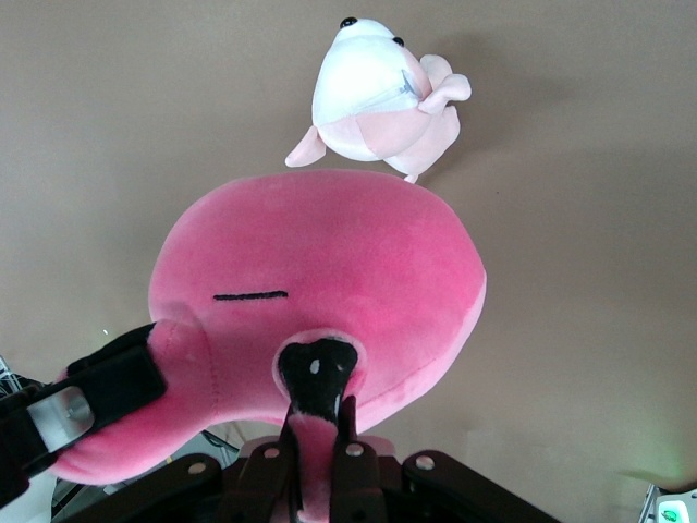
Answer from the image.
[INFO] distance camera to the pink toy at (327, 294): 17.0 cm.
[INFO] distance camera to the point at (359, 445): 11.9 cm.
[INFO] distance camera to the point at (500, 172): 47.5 cm.
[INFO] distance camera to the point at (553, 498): 66.9 cm.
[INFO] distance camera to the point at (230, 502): 8.9 cm.
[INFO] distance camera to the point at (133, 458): 15.4 cm.
